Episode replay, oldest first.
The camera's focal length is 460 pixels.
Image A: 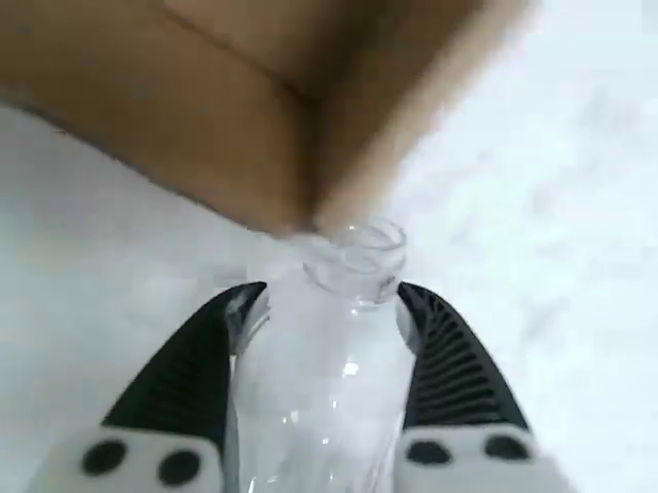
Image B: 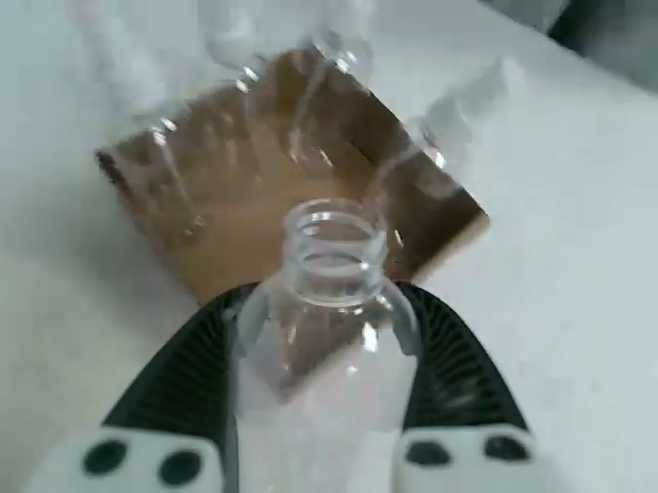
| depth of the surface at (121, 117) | 0.314 m |
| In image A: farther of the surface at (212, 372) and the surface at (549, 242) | the surface at (549, 242) |
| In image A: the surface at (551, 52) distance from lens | 0.097 m |
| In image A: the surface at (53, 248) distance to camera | 0.123 m |
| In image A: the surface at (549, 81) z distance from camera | 0.101 m |
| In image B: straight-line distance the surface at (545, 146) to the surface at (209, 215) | 0.268 m |
